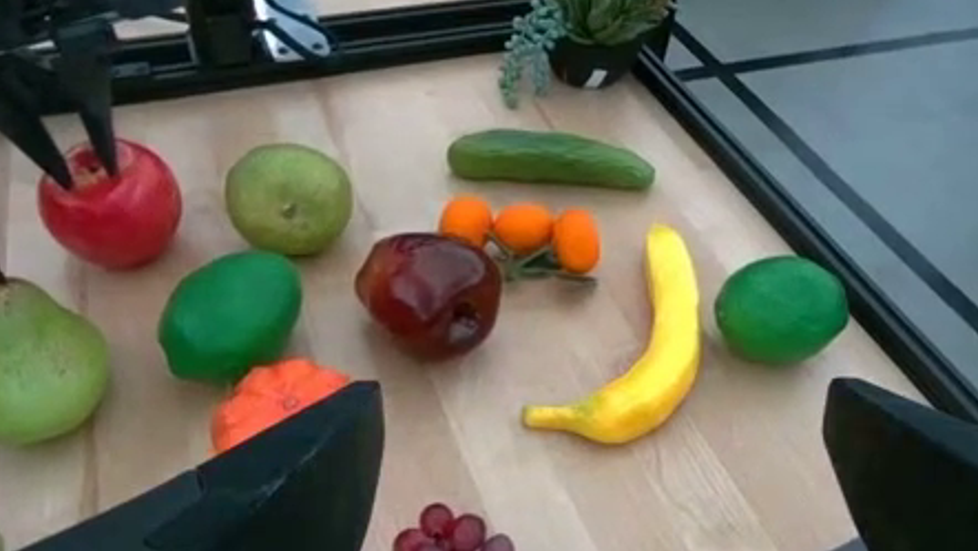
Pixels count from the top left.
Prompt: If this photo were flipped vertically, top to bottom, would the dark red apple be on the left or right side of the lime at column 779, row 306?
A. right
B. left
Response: B

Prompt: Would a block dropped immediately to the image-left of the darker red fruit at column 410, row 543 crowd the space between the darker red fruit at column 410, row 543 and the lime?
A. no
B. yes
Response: A

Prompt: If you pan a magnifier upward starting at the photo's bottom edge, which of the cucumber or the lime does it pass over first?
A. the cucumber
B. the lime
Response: B

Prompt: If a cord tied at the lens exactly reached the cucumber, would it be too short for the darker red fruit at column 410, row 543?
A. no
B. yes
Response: A

